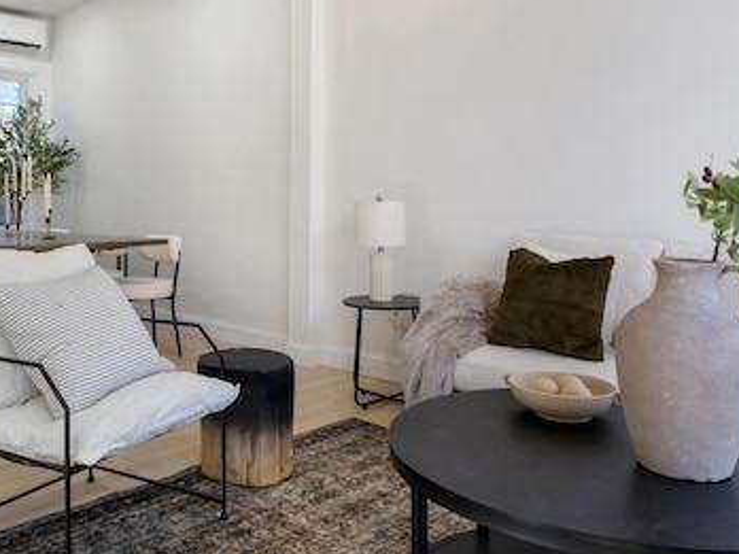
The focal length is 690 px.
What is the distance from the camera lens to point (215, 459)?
245 cm

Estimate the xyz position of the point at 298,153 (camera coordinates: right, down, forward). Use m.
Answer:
(-0.44, -0.75, 4.14)

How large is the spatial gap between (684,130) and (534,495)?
2.08 meters

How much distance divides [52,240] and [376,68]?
6.91ft

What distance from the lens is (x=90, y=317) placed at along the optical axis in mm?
2052

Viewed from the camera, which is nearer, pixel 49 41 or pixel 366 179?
pixel 366 179

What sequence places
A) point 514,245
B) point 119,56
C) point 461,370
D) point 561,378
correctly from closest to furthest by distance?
point 561,378 → point 461,370 → point 514,245 → point 119,56

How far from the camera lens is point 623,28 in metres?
3.00

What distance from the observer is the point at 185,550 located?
1.99 metres

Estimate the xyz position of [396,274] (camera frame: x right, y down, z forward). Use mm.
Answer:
(132, -20, 3847)

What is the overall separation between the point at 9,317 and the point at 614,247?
7.37 feet

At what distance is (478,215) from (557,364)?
1100mm

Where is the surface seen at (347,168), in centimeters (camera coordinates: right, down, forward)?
(-14, -64, 402)

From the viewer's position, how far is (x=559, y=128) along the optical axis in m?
3.20

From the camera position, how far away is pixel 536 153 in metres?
3.28

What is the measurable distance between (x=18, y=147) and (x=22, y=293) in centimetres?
455

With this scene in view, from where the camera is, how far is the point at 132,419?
1795mm

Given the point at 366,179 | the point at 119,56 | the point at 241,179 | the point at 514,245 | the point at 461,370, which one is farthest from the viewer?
the point at 119,56

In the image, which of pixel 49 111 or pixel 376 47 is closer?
pixel 376 47

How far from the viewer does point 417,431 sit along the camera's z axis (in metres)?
1.61

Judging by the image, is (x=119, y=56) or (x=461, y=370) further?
(x=119, y=56)

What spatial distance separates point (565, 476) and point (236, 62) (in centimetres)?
392

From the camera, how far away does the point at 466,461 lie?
1.45 meters
